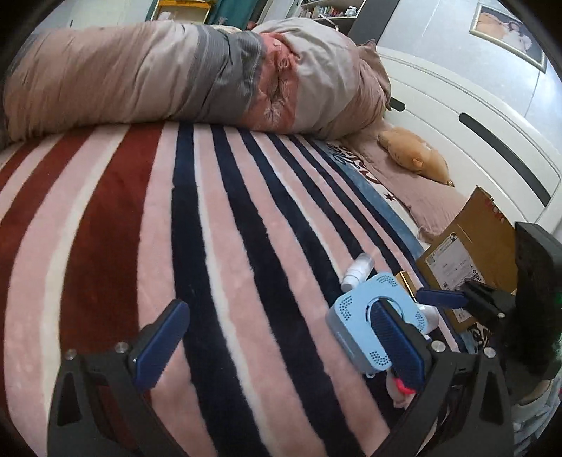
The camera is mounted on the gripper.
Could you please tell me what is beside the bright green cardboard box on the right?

The cardboard box on the right is actually brown rather than green, and there is a group of small items beside it.

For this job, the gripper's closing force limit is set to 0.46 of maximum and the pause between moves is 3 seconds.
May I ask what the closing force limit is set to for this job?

The closing force limit is set to 0.46 of maximum.

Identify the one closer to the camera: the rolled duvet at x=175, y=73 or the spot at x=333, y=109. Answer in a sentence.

The rolled duvet at x=175, y=73 is closer to the camera.

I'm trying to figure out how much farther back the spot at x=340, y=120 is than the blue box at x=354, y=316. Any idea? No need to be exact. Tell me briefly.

36 centimeters farther.

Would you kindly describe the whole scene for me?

The view looks across a bed covered with a striped sheet, with bunched-up bedding at the far end. Several small items and a brown cardboard box are gathered on the right side. Dark gripper parts with blue pads show at the bottom and right of the picture.

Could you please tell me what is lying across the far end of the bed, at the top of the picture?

It is a bunched-up duvet or comforter in muted grey and pinkish tones.

